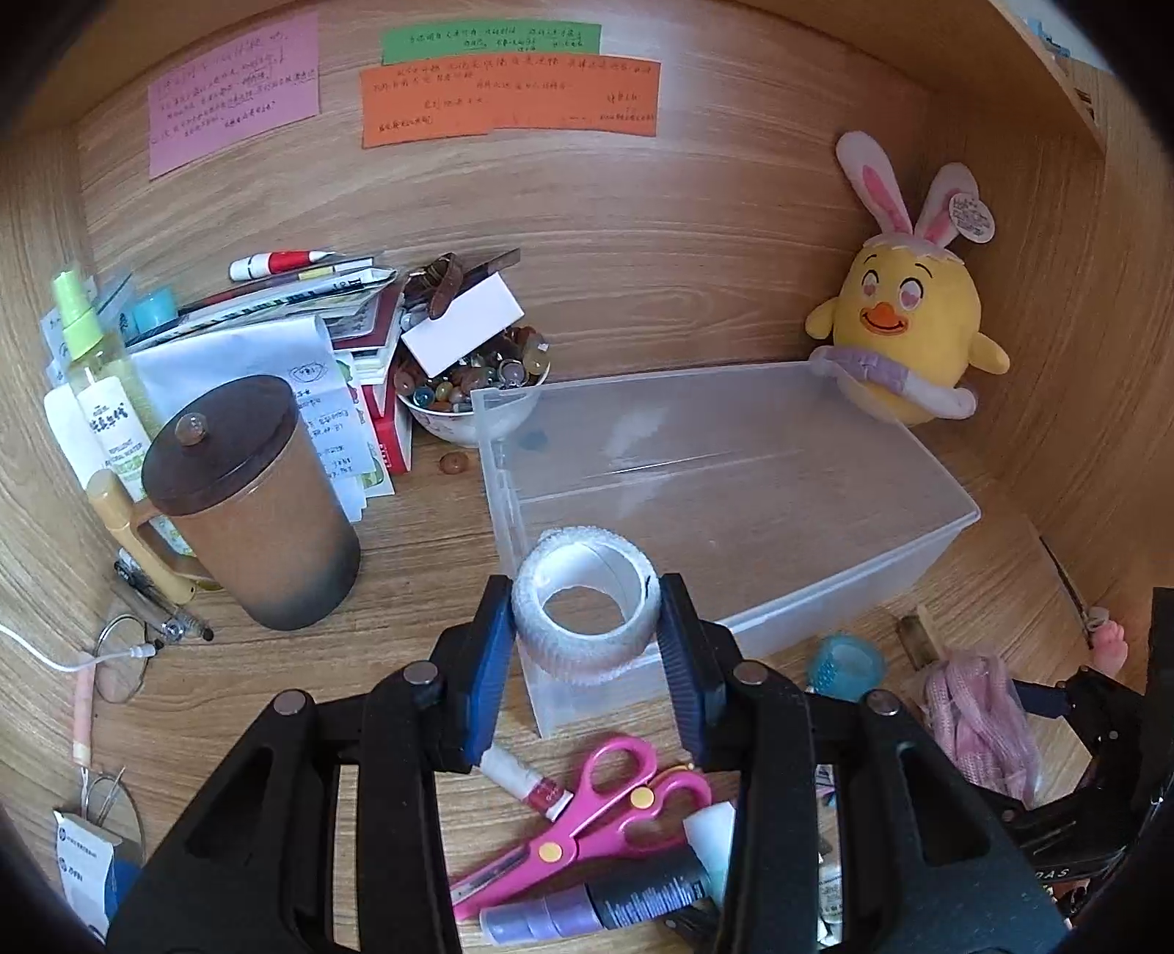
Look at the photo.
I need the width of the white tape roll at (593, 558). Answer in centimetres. 3.9
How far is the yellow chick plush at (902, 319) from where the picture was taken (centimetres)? 29.1
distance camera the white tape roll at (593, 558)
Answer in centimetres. 12.4
